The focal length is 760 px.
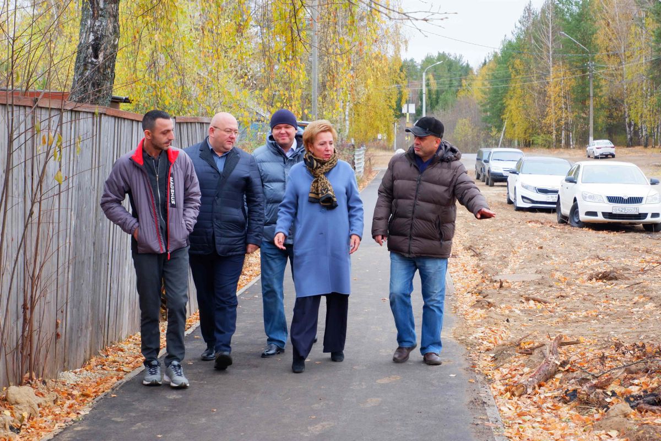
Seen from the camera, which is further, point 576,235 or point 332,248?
point 576,235

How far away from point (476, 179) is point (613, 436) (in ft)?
118

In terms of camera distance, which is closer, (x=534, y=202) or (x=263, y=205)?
(x=263, y=205)

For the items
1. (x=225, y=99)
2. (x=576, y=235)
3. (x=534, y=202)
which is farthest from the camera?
(x=534, y=202)

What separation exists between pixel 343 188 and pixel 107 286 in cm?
222

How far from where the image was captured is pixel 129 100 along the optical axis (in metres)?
8.91

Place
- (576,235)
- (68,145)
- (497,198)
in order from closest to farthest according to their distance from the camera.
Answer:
1. (68,145)
2. (576,235)
3. (497,198)

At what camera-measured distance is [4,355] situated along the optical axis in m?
4.87

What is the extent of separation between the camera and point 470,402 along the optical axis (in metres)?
5.28

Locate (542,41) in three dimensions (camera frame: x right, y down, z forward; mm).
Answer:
(21855, -18445, 78438)

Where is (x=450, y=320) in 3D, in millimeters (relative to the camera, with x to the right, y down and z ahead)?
(1293, 1073, 8203)

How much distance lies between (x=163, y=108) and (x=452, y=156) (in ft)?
20.7

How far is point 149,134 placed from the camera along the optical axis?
5.49 m

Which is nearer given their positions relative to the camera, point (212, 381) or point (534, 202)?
point (212, 381)

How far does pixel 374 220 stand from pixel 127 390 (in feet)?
7.87

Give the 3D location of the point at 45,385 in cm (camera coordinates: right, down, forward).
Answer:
(-199, 115, 531)

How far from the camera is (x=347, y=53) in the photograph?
952 centimetres

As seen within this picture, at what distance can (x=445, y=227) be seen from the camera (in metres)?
6.29

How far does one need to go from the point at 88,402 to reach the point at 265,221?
222cm

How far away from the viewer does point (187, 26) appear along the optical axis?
14109 mm

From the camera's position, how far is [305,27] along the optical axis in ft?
29.7

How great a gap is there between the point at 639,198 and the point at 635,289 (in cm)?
755

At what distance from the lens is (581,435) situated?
15.0ft
